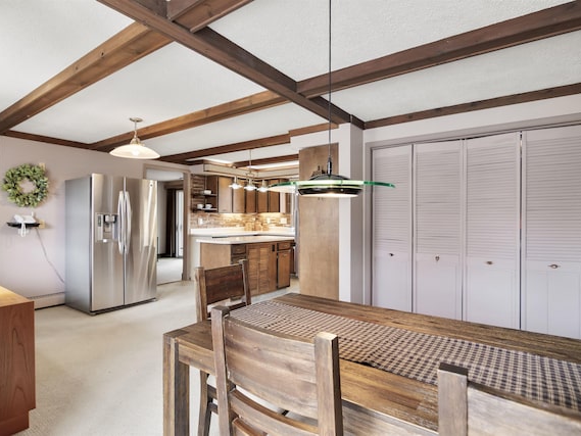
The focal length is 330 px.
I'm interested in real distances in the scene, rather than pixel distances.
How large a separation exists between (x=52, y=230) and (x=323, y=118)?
3.92 metres

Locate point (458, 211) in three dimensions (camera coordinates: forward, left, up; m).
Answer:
(3.42, -1.71, 0.06)

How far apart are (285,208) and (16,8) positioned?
6.00 m

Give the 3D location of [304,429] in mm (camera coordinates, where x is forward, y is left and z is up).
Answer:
(948, -40, -609)

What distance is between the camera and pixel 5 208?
3.96m

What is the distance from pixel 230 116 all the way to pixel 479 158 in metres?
2.51

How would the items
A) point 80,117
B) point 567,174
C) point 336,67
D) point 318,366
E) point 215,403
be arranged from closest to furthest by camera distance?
point 318,366, point 215,403, point 336,67, point 567,174, point 80,117

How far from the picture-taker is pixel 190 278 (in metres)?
6.18

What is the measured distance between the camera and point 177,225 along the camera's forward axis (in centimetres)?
957

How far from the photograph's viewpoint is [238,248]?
4803 mm

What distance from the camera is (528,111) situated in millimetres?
3012

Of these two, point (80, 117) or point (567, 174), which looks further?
point (80, 117)

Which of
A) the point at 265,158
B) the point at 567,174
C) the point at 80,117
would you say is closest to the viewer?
the point at 567,174

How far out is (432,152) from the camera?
3.56m

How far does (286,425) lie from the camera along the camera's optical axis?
974mm

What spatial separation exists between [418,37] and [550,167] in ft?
6.30

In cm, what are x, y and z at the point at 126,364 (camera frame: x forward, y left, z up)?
(274, 140, -124)

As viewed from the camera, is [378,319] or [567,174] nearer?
[378,319]

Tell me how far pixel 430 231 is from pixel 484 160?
2.81 feet

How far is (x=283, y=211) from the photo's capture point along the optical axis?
7.48 m

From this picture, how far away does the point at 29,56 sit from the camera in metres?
2.16

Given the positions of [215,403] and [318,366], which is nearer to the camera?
[318,366]

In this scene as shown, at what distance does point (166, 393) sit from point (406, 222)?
3.00 m
